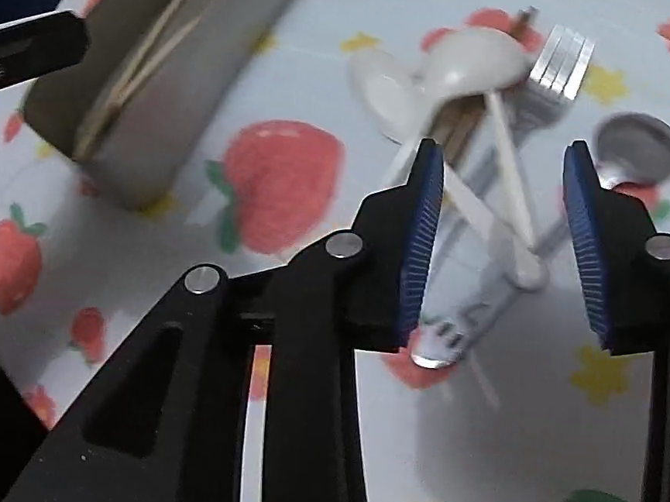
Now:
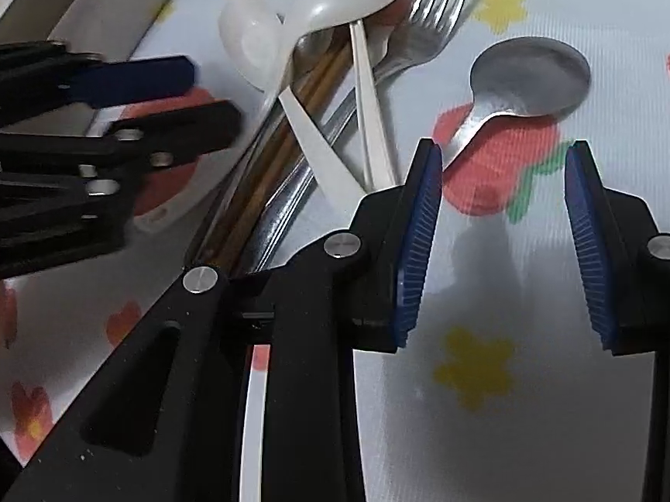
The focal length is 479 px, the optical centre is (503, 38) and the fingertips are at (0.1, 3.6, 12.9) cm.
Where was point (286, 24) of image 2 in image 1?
[421, 86]
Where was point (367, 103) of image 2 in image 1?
[510, 167]
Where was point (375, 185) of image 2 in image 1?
[517, 233]
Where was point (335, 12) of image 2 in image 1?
[470, 81]
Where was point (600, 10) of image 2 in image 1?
out of view
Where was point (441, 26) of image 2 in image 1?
[561, 98]
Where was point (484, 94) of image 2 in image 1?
[602, 162]
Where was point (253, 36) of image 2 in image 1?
[383, 90]
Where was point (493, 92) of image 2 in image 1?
[608, 161]
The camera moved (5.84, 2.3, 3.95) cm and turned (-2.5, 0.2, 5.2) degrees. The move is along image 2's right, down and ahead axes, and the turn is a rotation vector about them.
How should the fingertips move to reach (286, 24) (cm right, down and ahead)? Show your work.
In image 1: (421, 86)
Lens distortion: too large to triangulate
Depth ≈ 20.2 cm
Right of the camera ≈ -9.9 cm
Down from the camera ≈ -0.6 cm
Offset = (right, down, depth) - fingertips = (-9.9, -0.6, 20.2) - (0.1, 3.6, 12.9) = (-10.0, -4.2, 7.3) cm
Between the fingers? no
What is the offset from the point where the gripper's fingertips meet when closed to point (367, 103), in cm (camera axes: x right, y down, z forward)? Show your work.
In image 1: (510, 167)
Lens distortion: small
Without the rotation = (510, 167) rotated by (2.5, -0.2, -5.2) degrees = (519, 144)
Shift in x = 519 - 367 = 152 px
Pixels from centre = 519 - 503 = 16 px
Depth = (focal length × move right - pixels from centre × move ahead) / shift = (479 × 5.84 - 16 × 3.95) / 152 = (2797.36 - 63.2) / 152 = 2734.16 / 152 = 18.0 cm
Right of the camera ≈ -5.3 cm
Down from the camera ≈ 2.5 cm
Offset = (right, down, depth) - fingertips = (-5.3, 2.5, 18.0) - (0.1, 3.6, 12.9) = (-5.4, -1.1, 5.1) cm
Between the fingers? no
